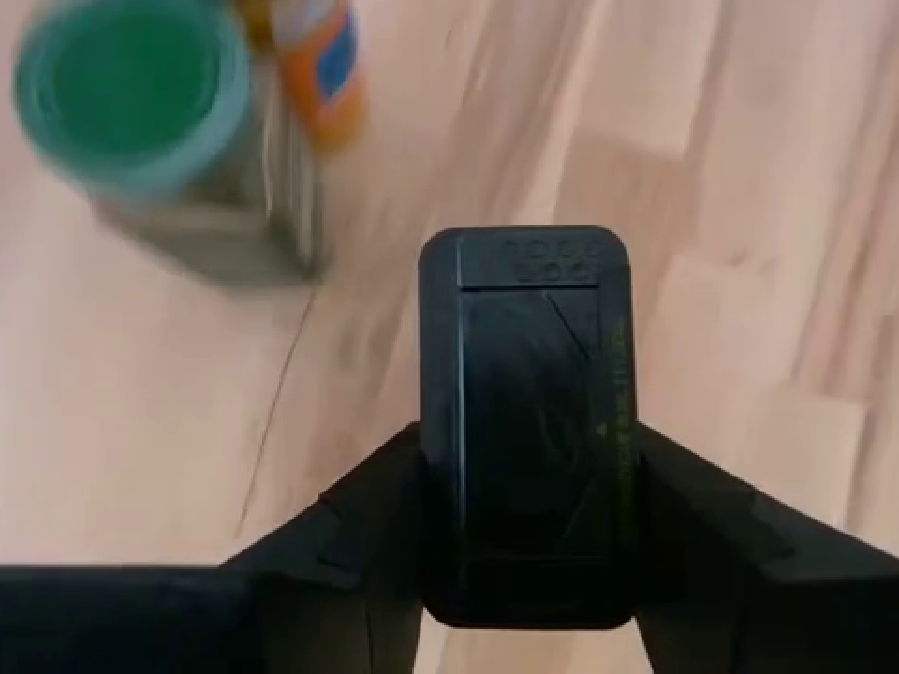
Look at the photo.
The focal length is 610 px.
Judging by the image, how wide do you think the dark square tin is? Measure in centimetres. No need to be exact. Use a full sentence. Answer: Side to side, the width of the dark square tin is about 3 centimeters.
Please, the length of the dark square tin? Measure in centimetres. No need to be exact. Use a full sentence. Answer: The estimate for the length of the dark square tin is 6 centimeters.
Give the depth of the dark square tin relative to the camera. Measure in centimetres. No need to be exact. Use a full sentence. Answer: The scene depth at the dark square tin is 9 centimeters.
